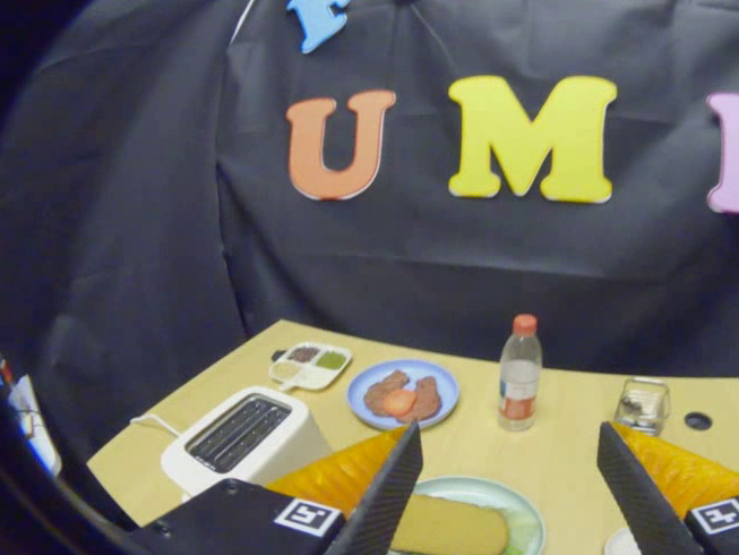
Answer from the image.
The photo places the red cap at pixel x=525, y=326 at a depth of 440 millimetres.
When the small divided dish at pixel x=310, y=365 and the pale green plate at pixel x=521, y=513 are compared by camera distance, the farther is the small divided dish.
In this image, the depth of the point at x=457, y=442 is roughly 515 millimetres.
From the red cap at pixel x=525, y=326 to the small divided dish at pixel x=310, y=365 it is 482 millimetres.
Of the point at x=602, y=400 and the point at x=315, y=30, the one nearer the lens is the point at x=602, y=400.
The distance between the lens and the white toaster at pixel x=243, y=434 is 377 millimetres.
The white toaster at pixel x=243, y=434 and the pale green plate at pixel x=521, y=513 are 346 millimetres apart.
